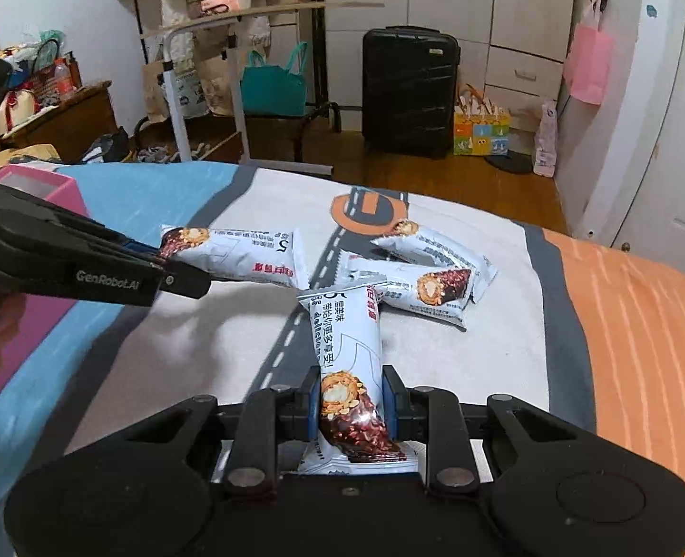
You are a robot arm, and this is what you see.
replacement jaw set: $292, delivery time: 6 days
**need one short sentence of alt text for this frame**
Two black grippers hold wrapped snacks above a colourful patterned cloth in a cluttered room.

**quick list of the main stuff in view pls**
snack packets, grippers, suitcase, bags, patterned bedding, drawers

**The teal bag near 273,84 is how far from the camera?**
approximately 4.1 feet

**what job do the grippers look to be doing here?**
picking up wrapped snack bars

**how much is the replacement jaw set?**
The replacement jaw set costs $292.

